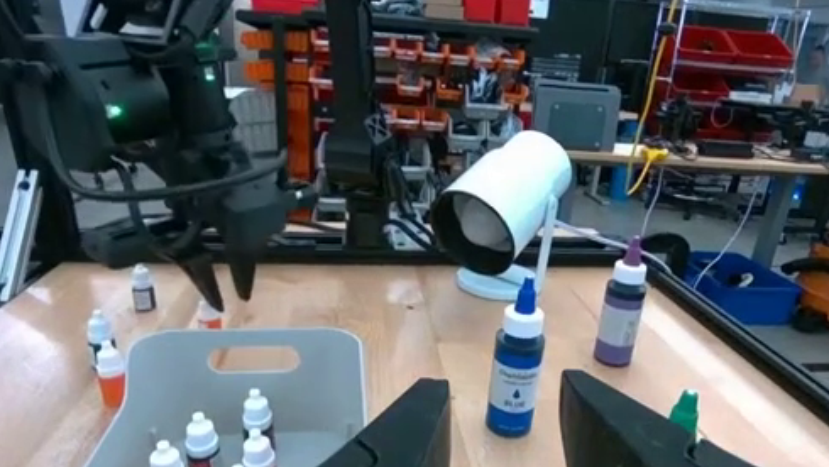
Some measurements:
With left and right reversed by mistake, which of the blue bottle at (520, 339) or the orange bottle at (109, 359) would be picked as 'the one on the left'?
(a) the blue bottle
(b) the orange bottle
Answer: a
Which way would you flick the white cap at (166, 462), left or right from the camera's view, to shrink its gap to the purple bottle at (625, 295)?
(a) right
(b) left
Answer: a
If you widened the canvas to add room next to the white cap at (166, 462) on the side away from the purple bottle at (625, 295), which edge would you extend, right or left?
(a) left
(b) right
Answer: a
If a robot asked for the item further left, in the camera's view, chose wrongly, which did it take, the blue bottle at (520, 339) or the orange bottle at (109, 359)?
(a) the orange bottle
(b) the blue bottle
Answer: b
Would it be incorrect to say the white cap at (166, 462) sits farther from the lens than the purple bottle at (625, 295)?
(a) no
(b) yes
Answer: b
